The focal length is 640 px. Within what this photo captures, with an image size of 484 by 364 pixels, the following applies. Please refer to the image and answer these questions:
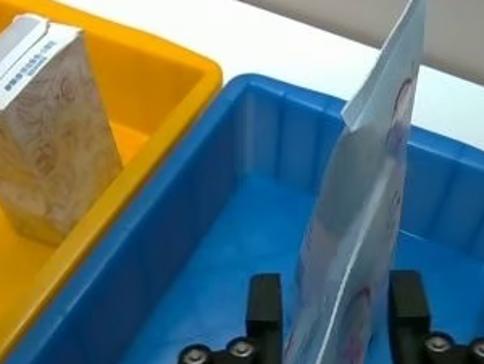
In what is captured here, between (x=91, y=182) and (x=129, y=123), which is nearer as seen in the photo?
(x=91, y=182)

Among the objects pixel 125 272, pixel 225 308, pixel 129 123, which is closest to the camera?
pixel 125 272

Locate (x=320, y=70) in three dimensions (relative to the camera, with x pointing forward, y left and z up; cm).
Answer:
(45.8, -5.7, 7.9)

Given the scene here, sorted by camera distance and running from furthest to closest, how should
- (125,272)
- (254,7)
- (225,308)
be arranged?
(254,7) → (225,308) → (125,272)

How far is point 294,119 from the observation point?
34.6 cm

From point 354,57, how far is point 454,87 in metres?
0.076

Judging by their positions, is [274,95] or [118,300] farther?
[274,95]

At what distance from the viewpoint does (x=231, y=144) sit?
348mm

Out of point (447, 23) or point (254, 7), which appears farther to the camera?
point (254, 7)

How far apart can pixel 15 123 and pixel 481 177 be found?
0.215m

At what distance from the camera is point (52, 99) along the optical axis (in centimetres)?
29.7

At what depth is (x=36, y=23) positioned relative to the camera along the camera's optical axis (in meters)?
0.300

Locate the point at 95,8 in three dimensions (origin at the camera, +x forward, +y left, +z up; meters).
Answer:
(0.495, 0.107, 0.127)

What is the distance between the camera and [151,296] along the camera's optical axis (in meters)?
0.314

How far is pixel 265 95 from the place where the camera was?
0.343 meters

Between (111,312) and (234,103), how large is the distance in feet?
0.408

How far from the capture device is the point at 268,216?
0.367m

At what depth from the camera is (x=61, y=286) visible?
25.6cm

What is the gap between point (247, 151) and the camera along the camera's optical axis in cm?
37.2

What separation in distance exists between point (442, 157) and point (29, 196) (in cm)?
20.0

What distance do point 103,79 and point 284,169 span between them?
0.117 m

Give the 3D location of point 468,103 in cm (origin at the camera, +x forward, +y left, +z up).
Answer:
(43.2, -15.8, 5.4)

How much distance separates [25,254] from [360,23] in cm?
28.5
